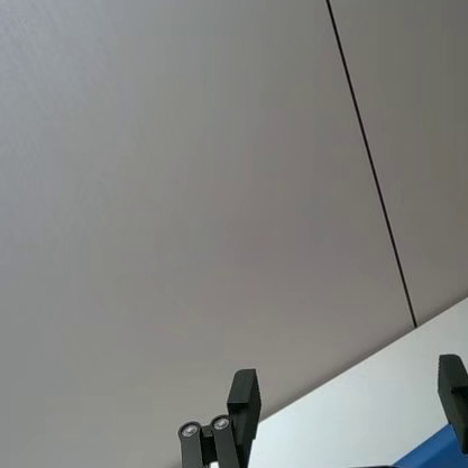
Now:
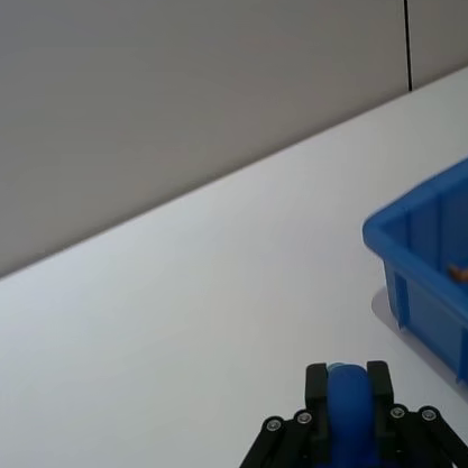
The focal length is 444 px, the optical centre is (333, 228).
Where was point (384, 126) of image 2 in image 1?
[390, 367]
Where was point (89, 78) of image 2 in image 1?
[153, 365]
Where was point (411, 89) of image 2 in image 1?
[416, 325]
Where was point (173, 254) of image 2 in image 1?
out of view
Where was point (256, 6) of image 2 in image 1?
[277, 292]
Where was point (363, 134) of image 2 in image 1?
[372, 376]
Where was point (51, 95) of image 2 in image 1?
[125, 382]
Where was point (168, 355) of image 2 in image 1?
out of view
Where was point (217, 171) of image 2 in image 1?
hidden
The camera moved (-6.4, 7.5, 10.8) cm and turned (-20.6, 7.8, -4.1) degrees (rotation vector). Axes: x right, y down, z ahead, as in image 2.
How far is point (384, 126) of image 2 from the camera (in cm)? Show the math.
In image 1: (390, 367)
Lens distortion: small
With the camera's turn undone = (390, 367) rotated by (20.6, -7.8, 4.1) degrees = (324, 204)
Parallax in y = 204 - 126 = 78 px
Pixels from centre = 204 - 228 = -24 px
Depth = (focal length · move down - pixels from centre · move ahead) / parallax = (444 · 7.5 - (-24) · 10.8) / 78 = (3330 - (-259.2)) / 78 = 3589.2 / 78 = 46.0 cm
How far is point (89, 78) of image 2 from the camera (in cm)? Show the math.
In image 1: (153, 365)
Lens distortion: small
With the camera's turn undone = (153, 365) rotated by (20.6, -7.8, 4.1) degrees = (83, 189)
Parallax in y = 189 - 78 = 111 px
Pixels from centre = 189 - 228 = -39 px
Depth = (focal length · move down - pixels from centre · move ahead) / parallax = (444 · 7.5 - (-39) · 10.8) / 111 = (3330 - (-421.2)) / 111 = 3751.2 / 111 = 33.8 cm
